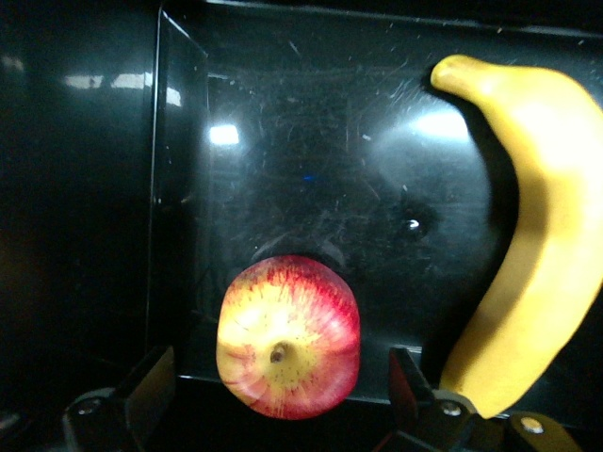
Trimming the image from the top edge downward, which of the red-yellow apple or the banana stays visible longer?
Answer: the red-yellow apple
If the gripper's shell got scuffed by the banana, which side, right or left in the camera's view, would the scuff most likely be on?
Answer: right
If this photo is mirrored horizontally, which side of the banana will the red-yellow apple be on, left or right?
Answer: right
With y measured upward from the image's bottom edge, is the y of the banana greater than the y of the red-yellow apple?
Answer: yes
